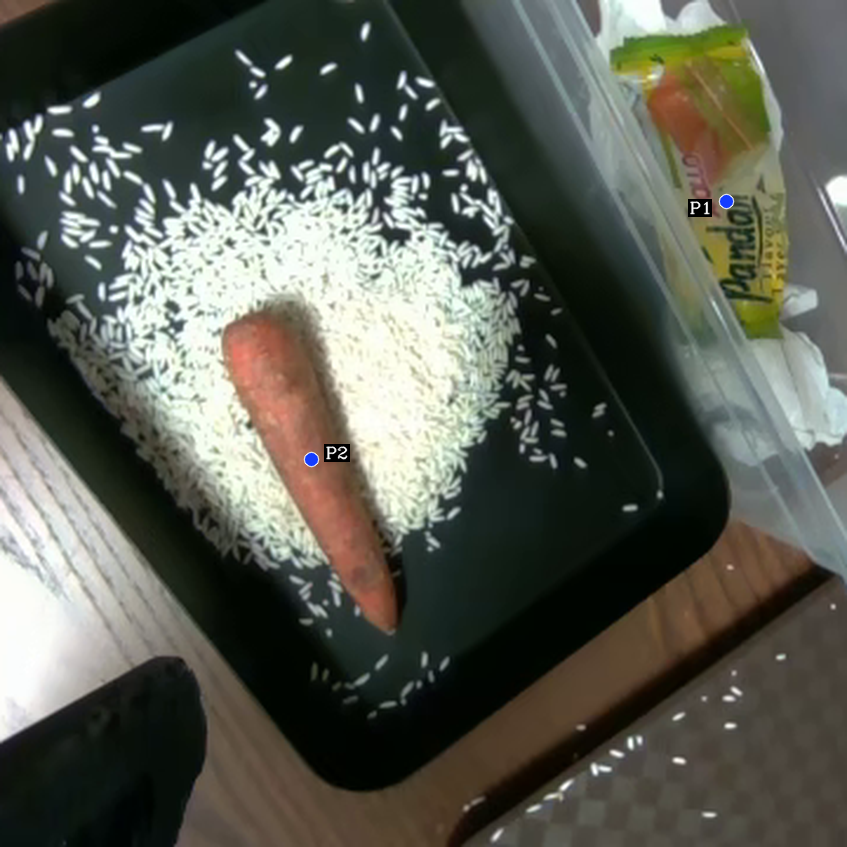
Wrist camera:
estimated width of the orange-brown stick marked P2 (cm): 2.3
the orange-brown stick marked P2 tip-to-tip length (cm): 12.0
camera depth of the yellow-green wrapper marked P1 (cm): 28.8
